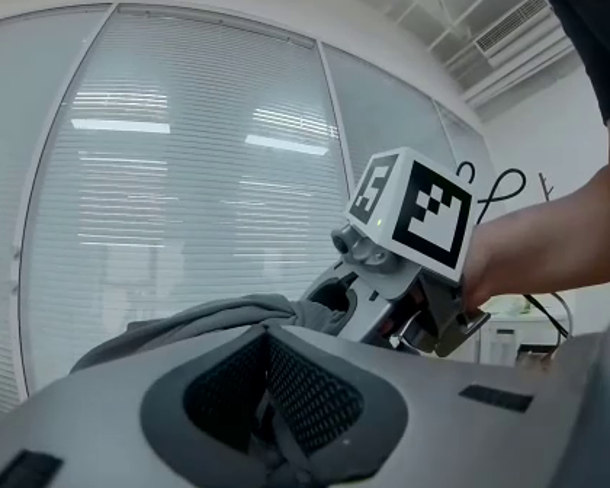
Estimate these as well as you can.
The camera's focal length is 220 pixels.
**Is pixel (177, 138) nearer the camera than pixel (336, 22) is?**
Yes.

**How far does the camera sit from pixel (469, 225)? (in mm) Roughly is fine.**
131 mm.

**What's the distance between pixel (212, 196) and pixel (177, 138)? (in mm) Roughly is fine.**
231 mm.

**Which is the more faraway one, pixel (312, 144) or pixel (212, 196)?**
Pixel (312, 144).

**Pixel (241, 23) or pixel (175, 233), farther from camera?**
Pixel (241, 23).

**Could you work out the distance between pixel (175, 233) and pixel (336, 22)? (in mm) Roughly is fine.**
1685 mm.

